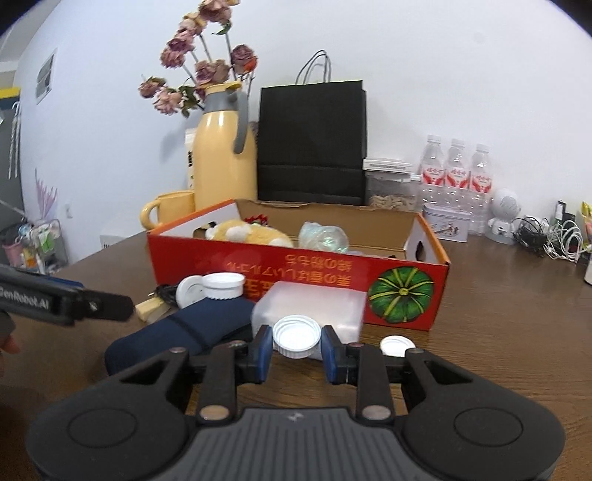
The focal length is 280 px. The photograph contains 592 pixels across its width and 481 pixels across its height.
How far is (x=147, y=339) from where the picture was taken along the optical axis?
18.3cm

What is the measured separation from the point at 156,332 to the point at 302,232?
21.4 centimetres

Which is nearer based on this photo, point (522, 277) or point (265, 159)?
point (522, 277)

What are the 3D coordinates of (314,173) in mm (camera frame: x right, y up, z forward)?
(39, 206, 583)

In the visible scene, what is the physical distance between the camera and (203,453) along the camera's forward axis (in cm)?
4.2

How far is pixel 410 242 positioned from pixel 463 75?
19.60 inches

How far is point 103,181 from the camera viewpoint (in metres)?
0.985

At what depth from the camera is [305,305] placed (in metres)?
0.214

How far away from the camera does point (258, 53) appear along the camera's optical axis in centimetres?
60.2

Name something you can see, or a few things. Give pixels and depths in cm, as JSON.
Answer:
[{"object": "yellow thermos jug", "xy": [224, 159], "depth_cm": 49.2}, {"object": "yellow mug", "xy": [170, 213], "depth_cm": 54.0}, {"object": "red box", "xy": [296, 274], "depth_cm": 25.0}, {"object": "plush toy", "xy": [248, 233], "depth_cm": 30.5}, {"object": "black paper bag", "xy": [311, 141], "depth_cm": 56.4}, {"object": "white threaded cap", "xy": [296, 335], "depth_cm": 13.7}]

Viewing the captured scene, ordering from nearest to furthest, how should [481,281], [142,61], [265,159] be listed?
[481,281]
[265,159]
[142,61]

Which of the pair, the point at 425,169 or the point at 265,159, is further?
the point at 265,159

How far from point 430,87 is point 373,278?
58.8 cm

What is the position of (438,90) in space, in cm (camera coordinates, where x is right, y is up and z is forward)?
(34.6, 42.9, 50.3)

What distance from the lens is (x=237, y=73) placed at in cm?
49.1

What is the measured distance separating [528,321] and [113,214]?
138.4cm

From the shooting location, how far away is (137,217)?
0.976m

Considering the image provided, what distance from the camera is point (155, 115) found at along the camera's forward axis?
2.561 ft
